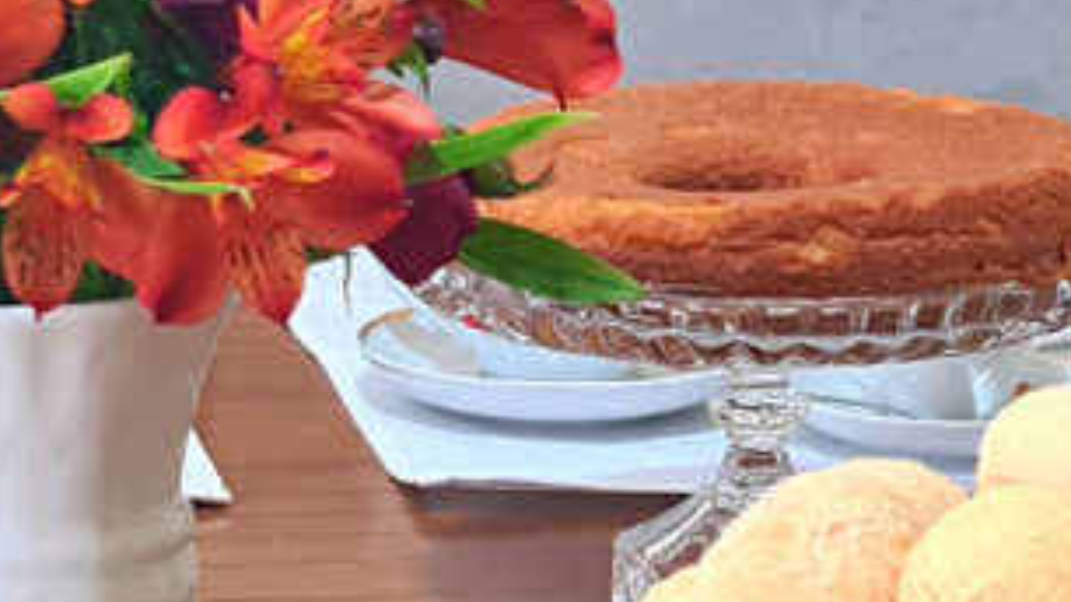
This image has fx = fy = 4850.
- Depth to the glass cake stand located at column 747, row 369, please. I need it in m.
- 1.647 m.
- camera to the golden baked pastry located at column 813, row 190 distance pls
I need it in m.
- 1.643 m.
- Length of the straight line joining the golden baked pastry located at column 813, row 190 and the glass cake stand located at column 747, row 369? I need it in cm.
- 6.4 cm.
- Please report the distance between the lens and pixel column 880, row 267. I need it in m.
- 1.622 m.
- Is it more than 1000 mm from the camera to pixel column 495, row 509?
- Yes.
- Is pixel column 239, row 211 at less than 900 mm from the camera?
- No.
